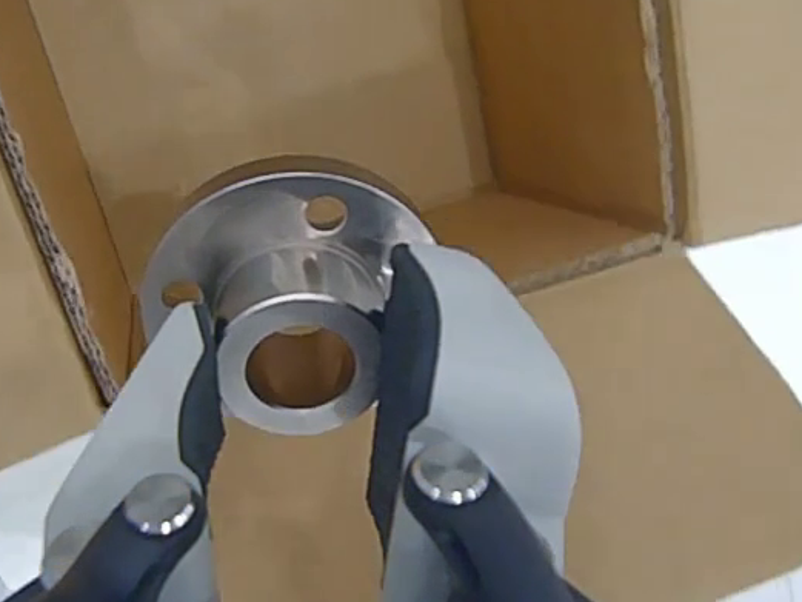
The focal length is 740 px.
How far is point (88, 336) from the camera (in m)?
0.25
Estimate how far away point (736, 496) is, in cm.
22.9
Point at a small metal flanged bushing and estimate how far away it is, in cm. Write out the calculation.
Position in the image: (288, 244)
Edge pixels: (159, 244), (373, 321)
Size in pixels = sqrt((373 - 159)**2 + (321 - 244)**2) = 227 px
Real size ~ 3.9 cm
Depth = focal length * real size / size in pixels = 740 * 3.9 / 227 = 12.7 cm
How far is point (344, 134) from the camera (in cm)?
39.8
